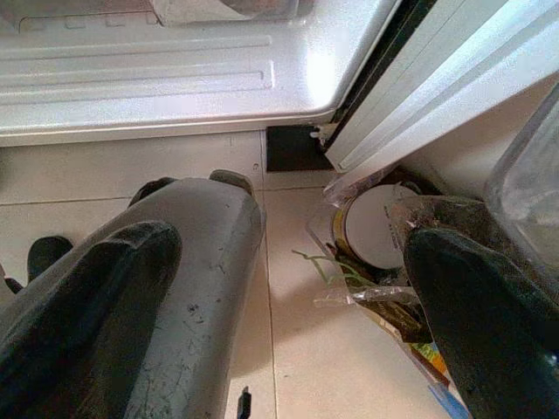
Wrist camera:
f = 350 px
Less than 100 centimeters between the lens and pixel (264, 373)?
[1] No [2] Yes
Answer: 2
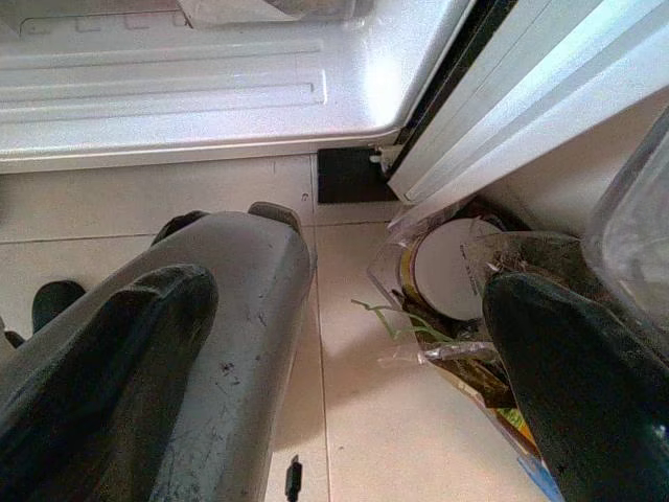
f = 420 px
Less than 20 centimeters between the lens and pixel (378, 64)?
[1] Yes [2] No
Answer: 2
